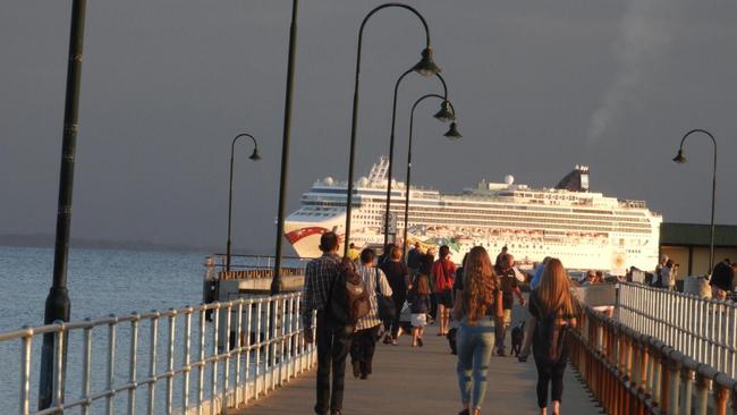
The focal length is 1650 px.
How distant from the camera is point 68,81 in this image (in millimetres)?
13086

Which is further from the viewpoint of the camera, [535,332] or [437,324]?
[437,324]

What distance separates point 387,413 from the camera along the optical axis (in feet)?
55.1

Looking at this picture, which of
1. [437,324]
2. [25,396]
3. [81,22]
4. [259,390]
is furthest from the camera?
[437,324]

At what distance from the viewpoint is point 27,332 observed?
942 centimetres

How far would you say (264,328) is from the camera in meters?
20.5

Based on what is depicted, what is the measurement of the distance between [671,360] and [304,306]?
4.80 m

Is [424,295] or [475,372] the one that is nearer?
[475,372]

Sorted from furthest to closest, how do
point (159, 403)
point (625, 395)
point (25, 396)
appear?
point (159, 403) > point (625, 395) > point (25, 396)

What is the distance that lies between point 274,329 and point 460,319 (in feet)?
17.9

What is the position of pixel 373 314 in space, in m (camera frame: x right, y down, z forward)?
(0.06, 1.32, 20.36)

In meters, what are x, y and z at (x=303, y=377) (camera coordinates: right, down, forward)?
(-0.87, 2.25, 21.94)

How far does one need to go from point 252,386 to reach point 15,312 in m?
57.4

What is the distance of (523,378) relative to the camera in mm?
22672

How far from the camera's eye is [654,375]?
1307 centimetres

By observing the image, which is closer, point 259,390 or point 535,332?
point 535,332

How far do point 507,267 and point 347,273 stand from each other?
9855mm

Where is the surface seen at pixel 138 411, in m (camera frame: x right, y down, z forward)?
(-3.85, 3.42, 27.73)

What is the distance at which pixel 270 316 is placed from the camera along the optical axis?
69.8ft

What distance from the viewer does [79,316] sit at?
7000cm

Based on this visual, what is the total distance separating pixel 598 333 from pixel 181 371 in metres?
6.93

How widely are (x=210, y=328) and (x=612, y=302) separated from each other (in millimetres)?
21592

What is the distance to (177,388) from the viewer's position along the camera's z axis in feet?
111
